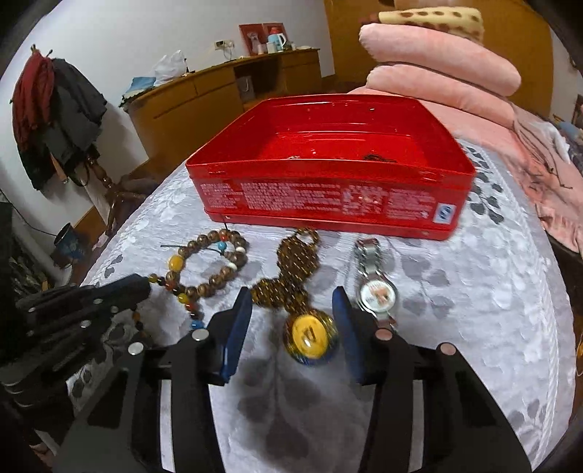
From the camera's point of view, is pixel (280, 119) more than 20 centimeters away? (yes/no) yes
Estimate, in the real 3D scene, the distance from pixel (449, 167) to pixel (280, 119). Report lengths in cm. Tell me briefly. About 27.4 centimeters, straight-line.
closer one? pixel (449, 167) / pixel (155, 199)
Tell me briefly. I'd say pixel (449, 167).
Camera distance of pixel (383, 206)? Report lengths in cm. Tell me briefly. Roughly 15.7 centimeters.
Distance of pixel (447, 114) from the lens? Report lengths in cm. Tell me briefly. The depth is 53.2 centimeters.
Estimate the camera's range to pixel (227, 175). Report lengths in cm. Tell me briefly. 17.3 centimeters from the camera.
